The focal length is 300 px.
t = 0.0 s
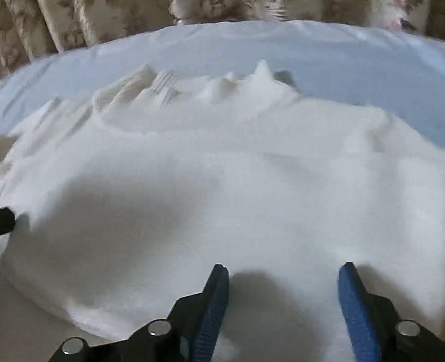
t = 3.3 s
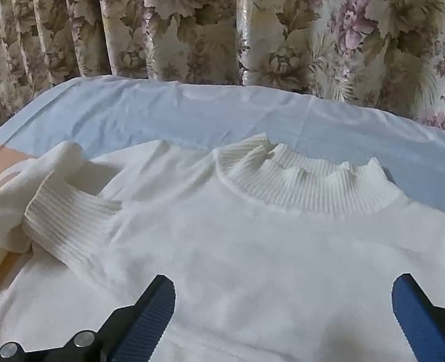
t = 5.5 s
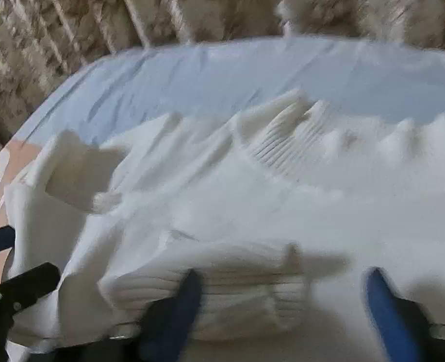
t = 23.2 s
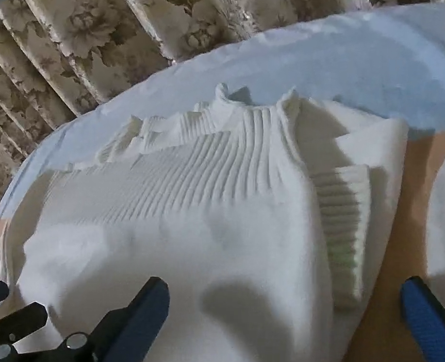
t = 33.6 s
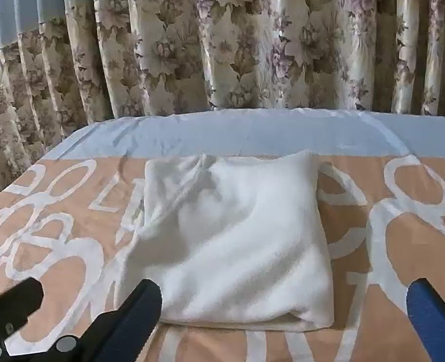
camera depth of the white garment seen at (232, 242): 26.7 cm
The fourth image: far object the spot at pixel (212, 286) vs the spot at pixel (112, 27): the spot at pixel (112, 27)
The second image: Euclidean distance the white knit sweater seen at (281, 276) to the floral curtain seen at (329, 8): 54.8 cm
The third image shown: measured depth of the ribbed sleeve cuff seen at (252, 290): 13.2 cm
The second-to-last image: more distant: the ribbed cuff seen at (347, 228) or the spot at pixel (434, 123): the spot at pixel (434, 123)
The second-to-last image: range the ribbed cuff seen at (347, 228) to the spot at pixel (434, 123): 9.7 cm
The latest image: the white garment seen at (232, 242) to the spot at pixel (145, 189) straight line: 10.9 cm
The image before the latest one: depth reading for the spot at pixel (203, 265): 14.1 cm
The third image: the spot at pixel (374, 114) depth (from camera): 21.3 cm
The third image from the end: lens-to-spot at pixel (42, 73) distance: 119.0 cm
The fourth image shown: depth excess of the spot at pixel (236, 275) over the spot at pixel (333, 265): 2.3 cm
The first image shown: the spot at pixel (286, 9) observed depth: 44.1 cm
